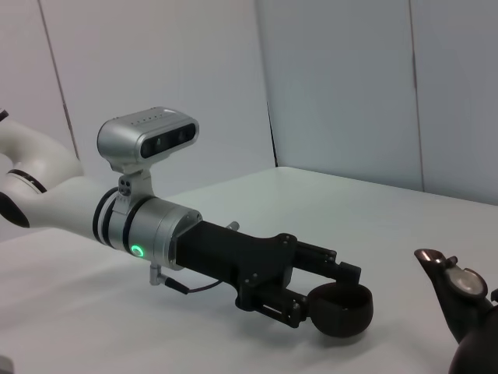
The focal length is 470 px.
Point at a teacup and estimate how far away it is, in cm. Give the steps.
Location: (340, 311)
Edge pixels: (307, 310), (373, 310)
Size in pixels = 373 - 307 = 66 px
Actual size: about 5.1 cm
Distance = focal length * actual size / size in pixels = 470 * 5.1 / 66 = 36.3 cm
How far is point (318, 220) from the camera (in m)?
0.662
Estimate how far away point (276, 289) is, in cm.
35.8
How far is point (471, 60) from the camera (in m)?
0.601
